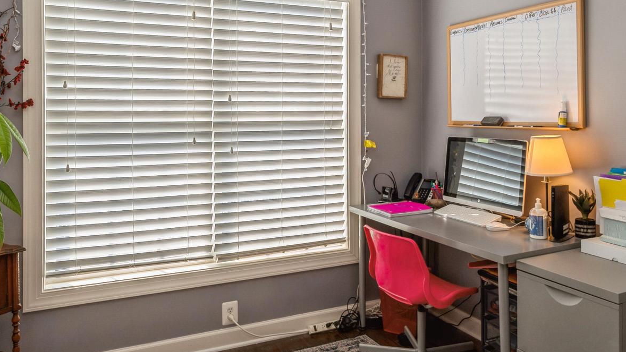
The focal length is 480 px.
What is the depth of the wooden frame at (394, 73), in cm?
317.4
